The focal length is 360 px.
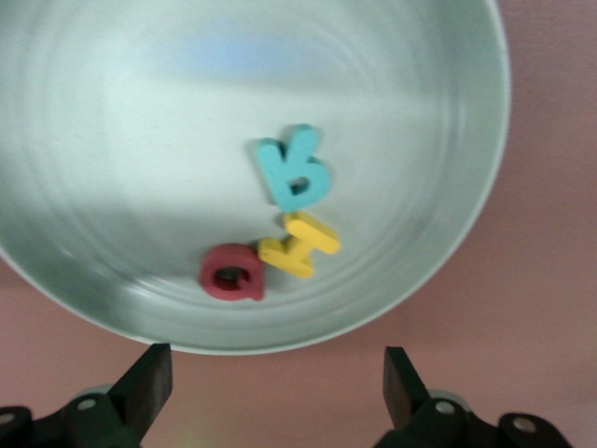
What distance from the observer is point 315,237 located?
0.17 metres

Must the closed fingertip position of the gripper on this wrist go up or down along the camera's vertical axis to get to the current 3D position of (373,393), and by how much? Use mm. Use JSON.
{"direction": "down", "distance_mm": 72}

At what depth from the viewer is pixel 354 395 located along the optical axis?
11.33 inches

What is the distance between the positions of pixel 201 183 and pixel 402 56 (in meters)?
0.10

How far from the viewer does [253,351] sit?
0.19 metres

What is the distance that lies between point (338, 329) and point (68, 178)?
0.14m

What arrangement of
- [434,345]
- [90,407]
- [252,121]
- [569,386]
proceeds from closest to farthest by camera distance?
[90,407]
[252,121]
[434,345]
[569,386]

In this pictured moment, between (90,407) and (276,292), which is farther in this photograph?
(276,292)

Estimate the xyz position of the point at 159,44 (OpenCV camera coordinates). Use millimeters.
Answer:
(-49, -64, 125)

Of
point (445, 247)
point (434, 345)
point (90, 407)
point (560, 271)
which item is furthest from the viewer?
point (434, 345)

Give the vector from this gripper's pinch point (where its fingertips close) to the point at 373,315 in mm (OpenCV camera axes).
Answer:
(48, -16, 24)

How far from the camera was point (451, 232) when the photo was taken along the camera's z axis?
0.17 metres

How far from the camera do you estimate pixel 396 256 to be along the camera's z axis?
0.18 m

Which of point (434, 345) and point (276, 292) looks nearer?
point (276, 292)

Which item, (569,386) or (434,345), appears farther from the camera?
(569,386)

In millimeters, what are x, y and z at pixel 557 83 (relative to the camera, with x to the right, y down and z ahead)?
(114, -64, 159)

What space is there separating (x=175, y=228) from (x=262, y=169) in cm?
5.2

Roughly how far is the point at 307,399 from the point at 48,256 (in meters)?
0.21

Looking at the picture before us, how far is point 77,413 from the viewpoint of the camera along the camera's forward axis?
10.0 cm

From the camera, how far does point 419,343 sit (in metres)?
0.26

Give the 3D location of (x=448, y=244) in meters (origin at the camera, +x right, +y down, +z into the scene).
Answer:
(0.069, 0.008, 0.169)

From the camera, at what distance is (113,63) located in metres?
0.13

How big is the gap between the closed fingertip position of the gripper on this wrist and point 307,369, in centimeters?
10.2

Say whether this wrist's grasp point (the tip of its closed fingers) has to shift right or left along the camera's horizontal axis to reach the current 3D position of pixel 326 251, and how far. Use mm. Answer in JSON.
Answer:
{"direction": "right", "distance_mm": 23}

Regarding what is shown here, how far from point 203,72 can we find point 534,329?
288 mm

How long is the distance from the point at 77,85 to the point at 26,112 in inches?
0.80

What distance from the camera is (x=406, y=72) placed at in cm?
14.2
